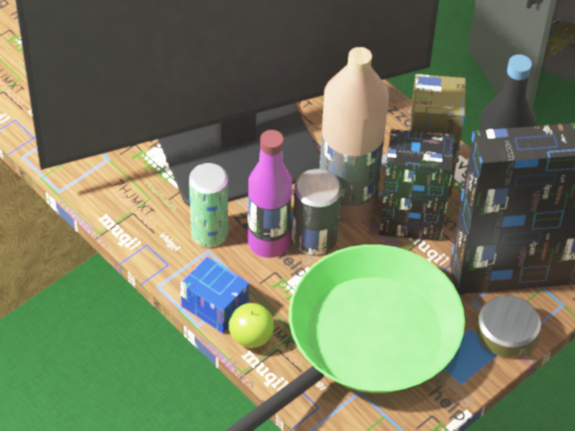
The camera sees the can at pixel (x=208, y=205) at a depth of 7.6 feet.
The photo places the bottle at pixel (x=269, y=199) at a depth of 7.5 feet.
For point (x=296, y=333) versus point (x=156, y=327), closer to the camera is point (x=296, y=333).
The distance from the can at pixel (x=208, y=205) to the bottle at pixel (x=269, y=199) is 0.3 feet.
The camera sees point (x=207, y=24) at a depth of 7.4 feet.
